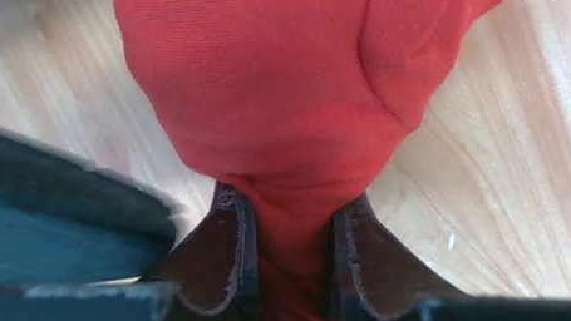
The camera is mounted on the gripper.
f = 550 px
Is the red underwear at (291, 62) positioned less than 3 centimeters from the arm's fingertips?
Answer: no
